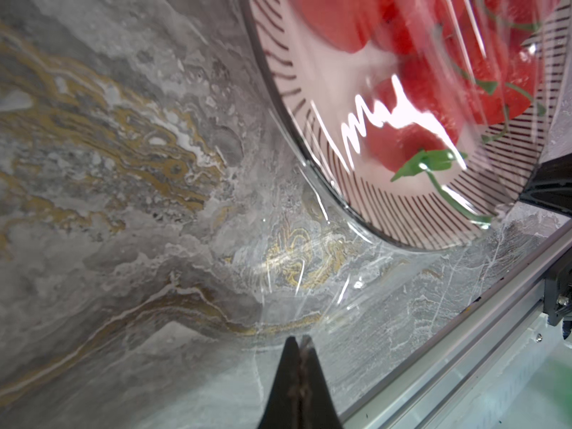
**Question:** Let me know the depth of point (210, 135). In inches, please.
**Answer:** About 3.8 inches

**Question:** I want to know how far point (93, 108) is from the camera. In inches, please.
**Answer:** About 3.2 inches

**Question:** Please tell me the depth of point (209, 346) as seen from the camera. In inches, please.
**Answer:** About 4.2 inches

**Question:** Between point (484, 243) and point (191, 51), what's closest to the camera?
**Answer:** Point (191, 51)

**Question:** the camera and point (545, 371) more than 6.5 inches apart? Reply YES or NO.
**Answer:** YES

**Question:** What's the distance from my viewpoint to point (368, 296), in inches?
**Answer:** About 5.7 inches

